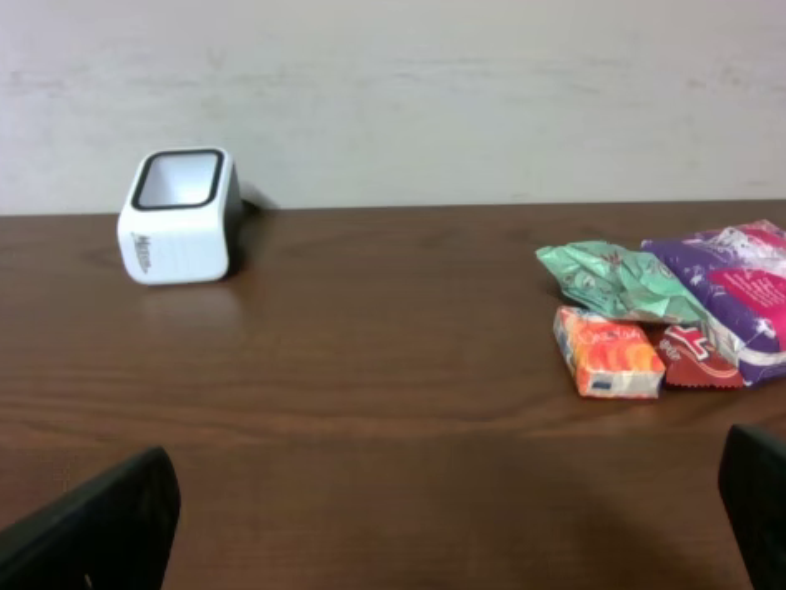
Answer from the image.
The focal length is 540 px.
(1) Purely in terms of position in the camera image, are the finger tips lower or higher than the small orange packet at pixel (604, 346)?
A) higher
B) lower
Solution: B) lower
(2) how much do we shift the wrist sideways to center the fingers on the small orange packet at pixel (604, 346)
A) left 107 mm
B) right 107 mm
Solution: B) right 107 mm
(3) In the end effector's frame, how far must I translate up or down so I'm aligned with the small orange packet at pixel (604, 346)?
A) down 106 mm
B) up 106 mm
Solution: A) down 106 mm
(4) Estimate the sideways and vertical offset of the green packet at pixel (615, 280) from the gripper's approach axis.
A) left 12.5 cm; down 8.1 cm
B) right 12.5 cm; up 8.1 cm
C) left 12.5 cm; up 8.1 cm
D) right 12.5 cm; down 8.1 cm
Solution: D) right 12.5 cm; down 8.1 cm
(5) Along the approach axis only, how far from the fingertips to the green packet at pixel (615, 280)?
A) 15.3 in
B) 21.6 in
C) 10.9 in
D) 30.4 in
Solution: C) 10.9 in
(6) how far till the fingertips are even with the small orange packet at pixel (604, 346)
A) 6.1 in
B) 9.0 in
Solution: B) 9.0 in
